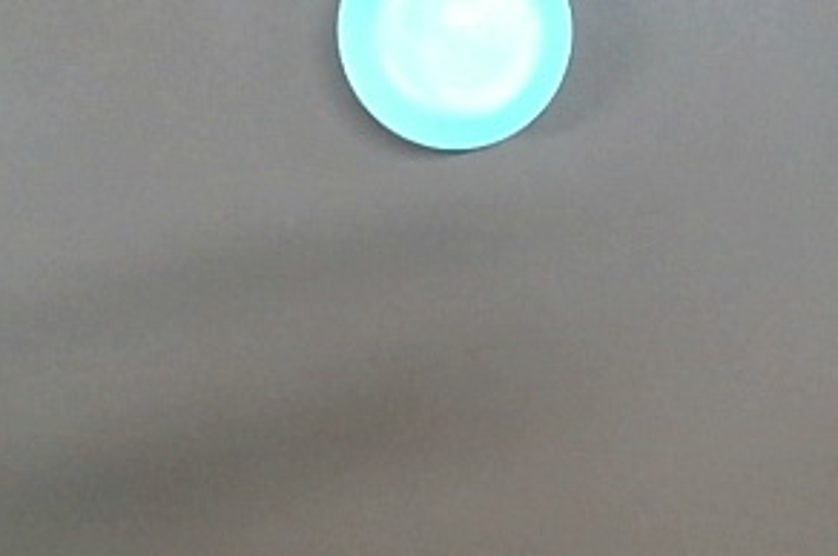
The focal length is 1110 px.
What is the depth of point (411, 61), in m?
0.606
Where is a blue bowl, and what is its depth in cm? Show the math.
Pixel: (454, 30)
Opposite edges: (337, 31), (572, 31)
Size in pixels = 572 − 337 = 235 px
Physical size ≈ 12.4 cm
Distance from the camera = focal length × physical size / size in pixels = 1110 × 12.4 / 235 = 58.6 cm
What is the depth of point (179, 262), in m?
0.635
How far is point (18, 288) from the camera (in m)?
0.639
